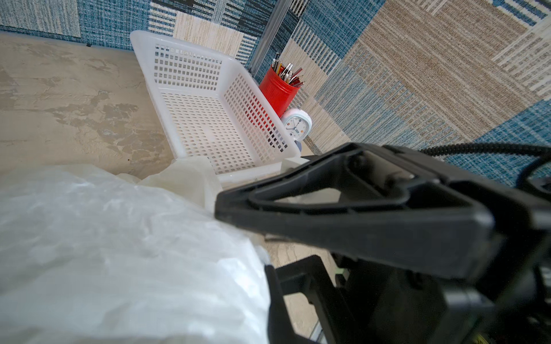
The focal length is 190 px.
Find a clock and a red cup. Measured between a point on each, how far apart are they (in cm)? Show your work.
Clock: at (295, 118), depth ≈ 59.1 cm
Red cup: at (280, 93), depth ≈ 51.4 cm
Difference across the image ≈ 6.9 cm
Depth difference = 59.1 - 51.4 = 7.7 cm
Straight-line distance = √(difference across the image² + depth difference²) = √(6.9² + 7.7²) = 10.3 cm
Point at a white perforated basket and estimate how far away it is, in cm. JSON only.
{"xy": [221, 122], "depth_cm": 51.5}
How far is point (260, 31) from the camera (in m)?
0.744
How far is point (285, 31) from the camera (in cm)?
72.4
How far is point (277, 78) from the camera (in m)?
0.497
